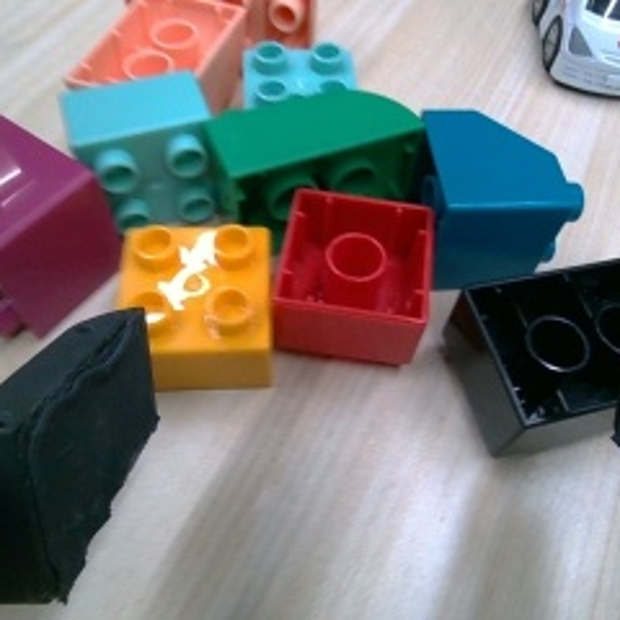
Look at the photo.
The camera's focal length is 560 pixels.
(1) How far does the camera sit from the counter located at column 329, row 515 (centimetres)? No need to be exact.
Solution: ~12 centimetres
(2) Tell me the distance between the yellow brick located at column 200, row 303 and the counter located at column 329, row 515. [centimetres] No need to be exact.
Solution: ~5 centimetres
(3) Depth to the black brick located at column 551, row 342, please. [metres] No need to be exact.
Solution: ~0.12 metres
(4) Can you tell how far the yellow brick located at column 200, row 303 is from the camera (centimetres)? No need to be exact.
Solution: ~12 centimetres
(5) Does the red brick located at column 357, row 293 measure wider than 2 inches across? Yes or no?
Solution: No
